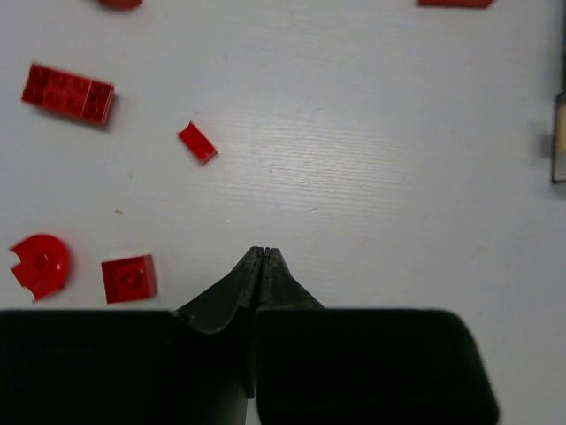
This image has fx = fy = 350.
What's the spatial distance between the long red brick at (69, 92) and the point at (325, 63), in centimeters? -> 20.2 cm.
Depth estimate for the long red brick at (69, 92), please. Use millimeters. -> 260 mm.
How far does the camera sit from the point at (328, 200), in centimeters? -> 28.5 cm.
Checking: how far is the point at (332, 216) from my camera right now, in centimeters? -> 28.5 cm.
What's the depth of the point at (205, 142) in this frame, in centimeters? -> 27.0 cm.
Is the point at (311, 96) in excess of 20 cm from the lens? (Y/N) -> Y.
